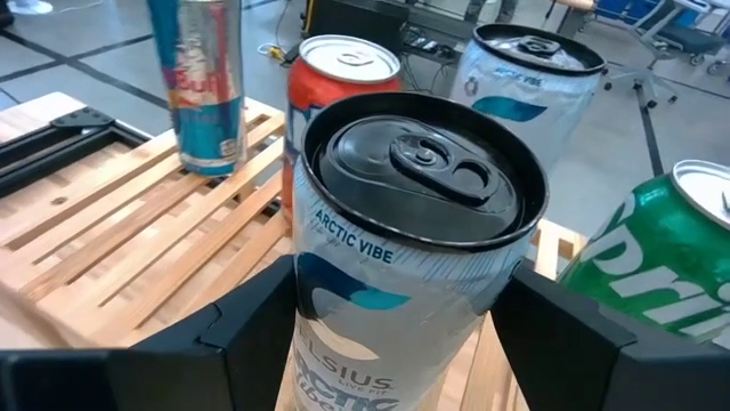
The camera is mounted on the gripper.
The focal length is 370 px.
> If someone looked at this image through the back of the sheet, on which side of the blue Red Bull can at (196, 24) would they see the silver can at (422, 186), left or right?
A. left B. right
A
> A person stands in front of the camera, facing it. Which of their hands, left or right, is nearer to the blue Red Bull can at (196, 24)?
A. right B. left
A
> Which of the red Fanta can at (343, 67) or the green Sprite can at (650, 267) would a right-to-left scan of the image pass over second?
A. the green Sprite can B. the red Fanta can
B
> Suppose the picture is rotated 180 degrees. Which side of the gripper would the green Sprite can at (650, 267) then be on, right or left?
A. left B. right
A
